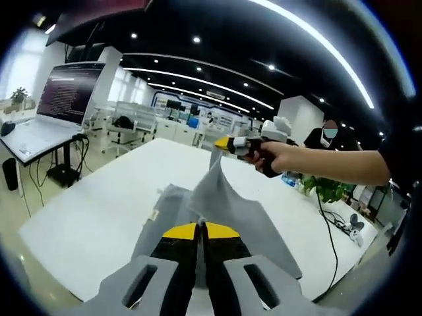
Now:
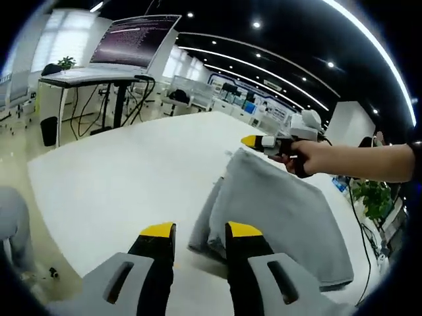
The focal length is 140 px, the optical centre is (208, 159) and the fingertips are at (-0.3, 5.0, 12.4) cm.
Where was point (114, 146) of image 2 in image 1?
[74, 206]
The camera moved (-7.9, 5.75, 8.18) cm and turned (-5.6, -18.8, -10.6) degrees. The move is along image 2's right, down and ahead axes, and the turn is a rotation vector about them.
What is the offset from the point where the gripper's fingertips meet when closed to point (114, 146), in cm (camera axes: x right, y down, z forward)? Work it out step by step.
Match in image 1: (74, 206)
Lens distortion: too large to triangulate
Depth ≈ 20.5 cm
Right of the camera ≈ -16.4 cm
Down from the camera ≈ -2.3 cm
Offset = (right, down, depth) - fingertips = (-16.4, -2.3, 20.5) - (-0.3, 5.0, 12.4) = (-16.1, -7.3, 8.1) cm
Between the fingers? no
